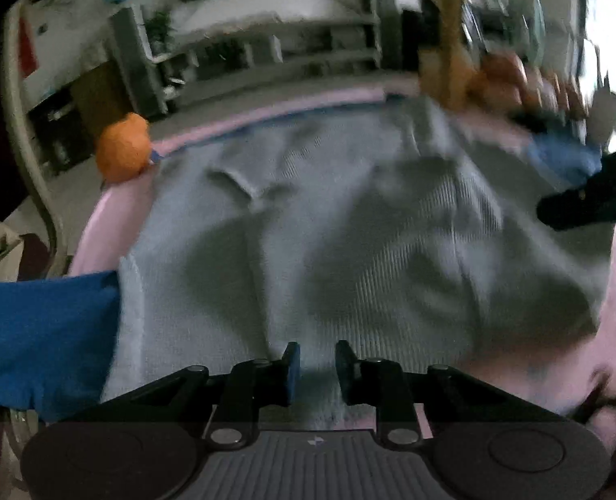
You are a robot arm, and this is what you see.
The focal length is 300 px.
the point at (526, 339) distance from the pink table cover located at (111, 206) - 0.492 m
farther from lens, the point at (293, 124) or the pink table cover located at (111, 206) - the point at (293, 124)
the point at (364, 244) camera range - 0.215 m
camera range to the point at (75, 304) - 0.202 m
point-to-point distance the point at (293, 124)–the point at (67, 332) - 0.392 m
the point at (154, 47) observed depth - 1.594 m
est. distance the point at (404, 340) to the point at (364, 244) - 0.076 m
